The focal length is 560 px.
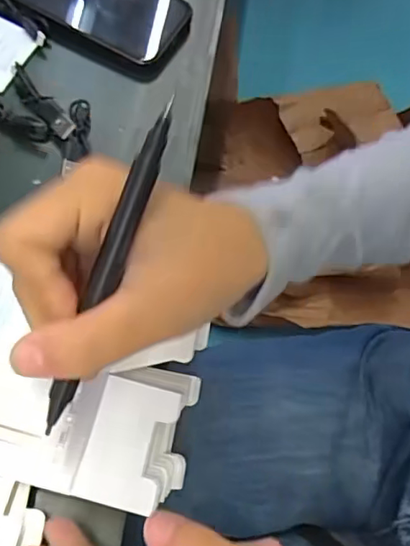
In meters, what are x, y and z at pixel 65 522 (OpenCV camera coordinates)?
(-0.061, 0.109, 0.238)

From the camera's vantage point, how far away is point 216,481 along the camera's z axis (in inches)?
14.81

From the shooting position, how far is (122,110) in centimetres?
41.1

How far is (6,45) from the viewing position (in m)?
0.387

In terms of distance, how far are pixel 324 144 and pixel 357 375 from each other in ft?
2.857

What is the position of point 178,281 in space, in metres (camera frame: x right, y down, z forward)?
(-0.009, 0.003, 0.197)

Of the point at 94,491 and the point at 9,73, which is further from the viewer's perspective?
the point at 9,73

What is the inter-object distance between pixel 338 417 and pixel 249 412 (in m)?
0.066

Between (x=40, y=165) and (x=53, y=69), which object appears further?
(x=53, y=69)

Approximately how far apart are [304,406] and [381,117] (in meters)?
1.012

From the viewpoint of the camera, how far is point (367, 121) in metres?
1.261

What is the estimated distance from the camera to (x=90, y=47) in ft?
1.306

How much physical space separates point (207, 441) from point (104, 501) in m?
0.141

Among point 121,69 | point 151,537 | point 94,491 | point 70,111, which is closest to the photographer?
point 151,537

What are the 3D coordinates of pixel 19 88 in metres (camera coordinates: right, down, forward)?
(-0.126, -0.125, 0.373)

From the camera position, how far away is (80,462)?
253 millimetres

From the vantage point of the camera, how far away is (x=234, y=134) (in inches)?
48.77

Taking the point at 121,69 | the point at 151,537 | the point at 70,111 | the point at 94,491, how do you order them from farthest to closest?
the point at 121,69 → the point at 70,111 → the point at 94,491 → the point at 151,537

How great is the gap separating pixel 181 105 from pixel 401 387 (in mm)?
263

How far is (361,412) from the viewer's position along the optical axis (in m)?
0.414

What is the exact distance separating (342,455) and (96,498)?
0.712 feet

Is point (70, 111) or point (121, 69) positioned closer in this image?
point (70, 111)

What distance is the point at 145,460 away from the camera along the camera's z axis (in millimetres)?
259
